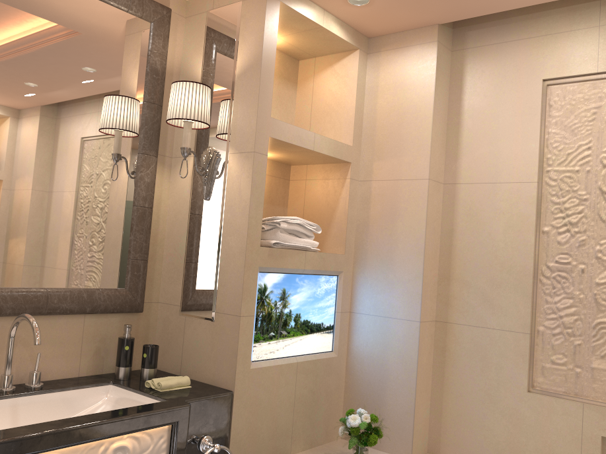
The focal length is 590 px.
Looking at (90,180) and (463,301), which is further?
(463,301)

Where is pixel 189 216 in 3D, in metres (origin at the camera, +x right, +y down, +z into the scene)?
(-0.48, -0.05, 2.47)

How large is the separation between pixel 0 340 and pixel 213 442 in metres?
0.83

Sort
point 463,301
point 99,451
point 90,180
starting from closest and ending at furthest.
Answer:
point 99,451 → point 90,180 → point 463,301

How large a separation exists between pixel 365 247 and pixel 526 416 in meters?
0.99

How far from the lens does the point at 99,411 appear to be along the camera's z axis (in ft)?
6.91

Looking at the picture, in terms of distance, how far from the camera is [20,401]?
6.37 ft

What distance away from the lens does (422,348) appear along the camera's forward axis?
8.65 ft

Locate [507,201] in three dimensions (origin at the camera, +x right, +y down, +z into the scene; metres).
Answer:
(0.89, -0.11, 2.58)

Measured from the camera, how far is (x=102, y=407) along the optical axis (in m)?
2.14

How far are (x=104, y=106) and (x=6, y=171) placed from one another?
1.54 ft

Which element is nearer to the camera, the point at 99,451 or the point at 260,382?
the point at 99,451

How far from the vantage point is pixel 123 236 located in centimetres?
237

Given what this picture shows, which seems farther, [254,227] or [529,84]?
[529,84]

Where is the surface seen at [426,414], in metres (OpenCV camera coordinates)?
(0.56, 0.85, 2.68)

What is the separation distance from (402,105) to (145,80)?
1181 millimetres

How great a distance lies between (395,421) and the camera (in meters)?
2.65

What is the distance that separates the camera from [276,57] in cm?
294

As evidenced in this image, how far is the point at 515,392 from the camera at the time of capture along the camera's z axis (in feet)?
8.16

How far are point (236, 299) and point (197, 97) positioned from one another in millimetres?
796

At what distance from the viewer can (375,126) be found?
2.85m

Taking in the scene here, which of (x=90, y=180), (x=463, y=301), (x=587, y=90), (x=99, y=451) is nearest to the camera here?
(x=99, y=451)

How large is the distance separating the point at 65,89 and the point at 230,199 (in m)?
0.74
